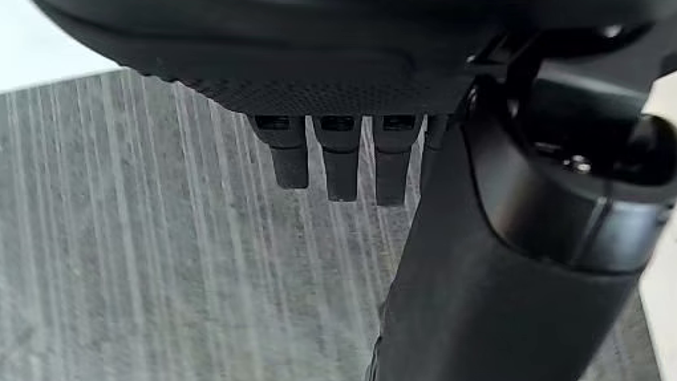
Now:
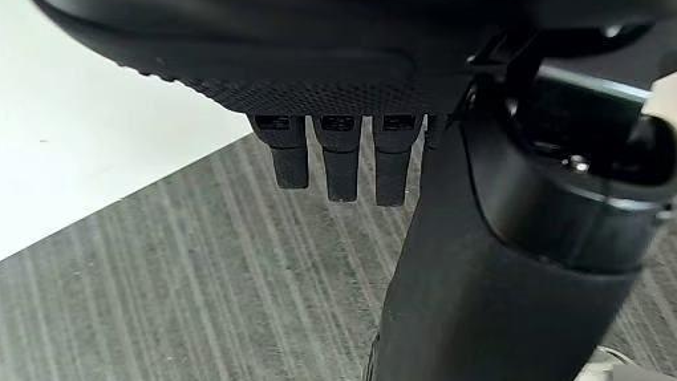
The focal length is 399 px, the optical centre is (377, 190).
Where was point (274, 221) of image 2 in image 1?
[227, 152]
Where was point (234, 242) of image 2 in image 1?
[177, 164]
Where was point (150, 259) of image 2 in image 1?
[74, 159]
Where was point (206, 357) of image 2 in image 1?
[119, 278]
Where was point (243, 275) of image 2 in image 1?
[181, 201]
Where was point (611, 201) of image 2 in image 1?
on the gripper
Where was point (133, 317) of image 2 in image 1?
[40, 219]
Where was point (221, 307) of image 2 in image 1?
[147, 229]
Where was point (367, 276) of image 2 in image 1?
[313, 232]
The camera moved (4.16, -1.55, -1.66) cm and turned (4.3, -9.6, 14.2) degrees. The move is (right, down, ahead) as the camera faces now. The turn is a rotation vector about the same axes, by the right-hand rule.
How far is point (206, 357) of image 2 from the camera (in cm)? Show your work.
In image 1: (119, 278)
Lens distortion: small
With the camera's turn undone = (119, 278) rotated by (-4.3, 9.6, -14.2) degrees = (230, 351)
Parallax in x = 230 - 206 = 24 px
Pixels from centre = 230 - 377 = -147 px
Depth = (focal length * move right - pixels from centre * move ahead) / parallax = (399 * 4.16 - (-147) * (-1.66)) / 24 = (1659.84 - 244.02) / 24 = 1415.82 / 24 = 59.0 cm
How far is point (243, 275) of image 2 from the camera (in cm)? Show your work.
In image 1: (181, 201)
Lens distortion: small
With the camera's turn undone = (181, 201) rotated by (-4.3, 9.6, -14.2) degrees = (268, 267)
Parallax in x = 268 - 243 = 25 px
Pixels from centre = 268 - 377 = -109 px
Depth = (focal length * move right - pixels from centre * move ahead) / parallax = (399 * 4.16 - (-109) * (-1.66)) / 25 = (1659.84 - 180.94) / 25 = 1478.9 / 25 = 59.2 cm
